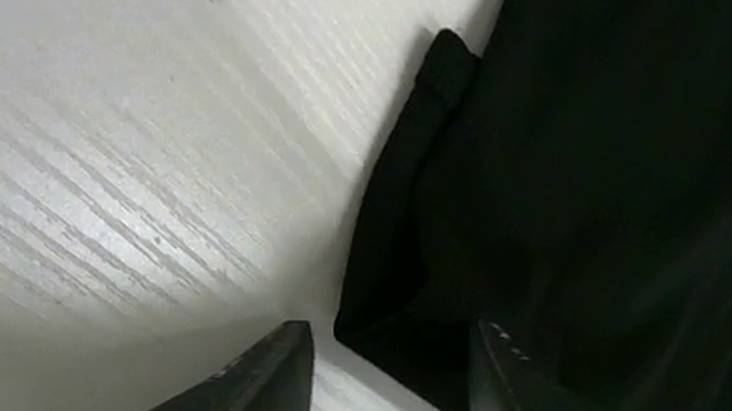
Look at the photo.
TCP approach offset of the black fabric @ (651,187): 9.3 centimetres
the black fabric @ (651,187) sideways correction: 8.8 centimetres to the right
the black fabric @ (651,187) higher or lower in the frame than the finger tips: higher
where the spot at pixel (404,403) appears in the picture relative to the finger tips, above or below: below
